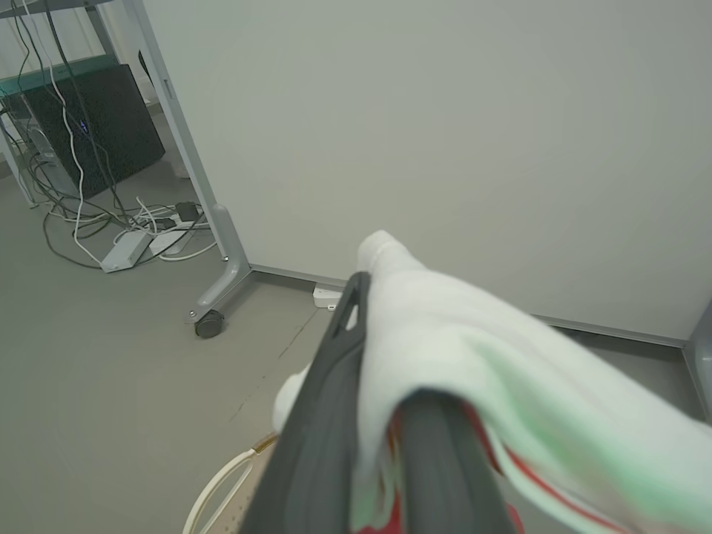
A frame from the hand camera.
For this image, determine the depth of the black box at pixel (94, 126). 1519 millimeters
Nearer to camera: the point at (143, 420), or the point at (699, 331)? the point at (699, 331)
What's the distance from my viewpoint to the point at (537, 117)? 462 millimeters
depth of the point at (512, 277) 626 millimeters
